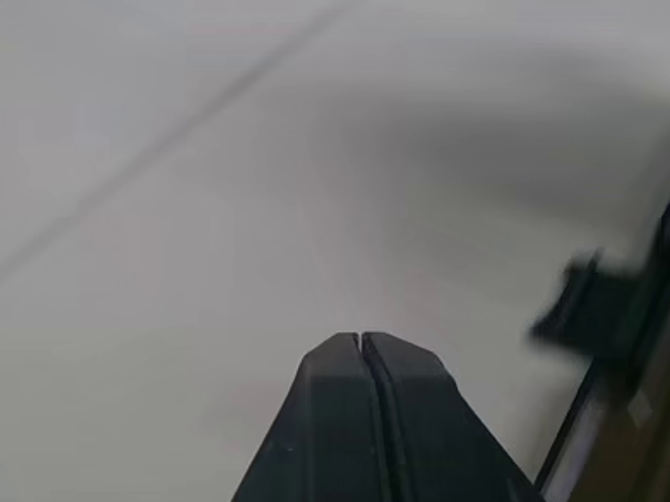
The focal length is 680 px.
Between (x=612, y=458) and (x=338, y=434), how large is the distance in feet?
0.38

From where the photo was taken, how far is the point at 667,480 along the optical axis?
0.16 metres

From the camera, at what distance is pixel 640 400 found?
0.17 metres

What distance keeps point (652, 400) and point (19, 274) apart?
21.4cm

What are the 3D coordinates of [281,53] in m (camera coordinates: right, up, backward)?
(-0.026, 0.095, -0.338)

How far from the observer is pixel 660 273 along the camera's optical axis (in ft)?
0.62

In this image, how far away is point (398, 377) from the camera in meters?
0.08

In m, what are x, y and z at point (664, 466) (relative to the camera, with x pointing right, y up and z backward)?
(0.076, -0.050, -0.157)

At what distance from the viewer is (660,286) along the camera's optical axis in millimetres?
185

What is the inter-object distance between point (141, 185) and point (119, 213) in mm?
17

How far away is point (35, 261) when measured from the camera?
25.5cm

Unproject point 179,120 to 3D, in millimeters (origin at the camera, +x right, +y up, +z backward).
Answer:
(-70, 58, -309)

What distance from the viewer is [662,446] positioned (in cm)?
16.0

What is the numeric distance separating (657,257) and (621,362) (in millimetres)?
37

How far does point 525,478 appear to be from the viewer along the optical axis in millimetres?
65

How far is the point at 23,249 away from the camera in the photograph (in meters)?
0.26
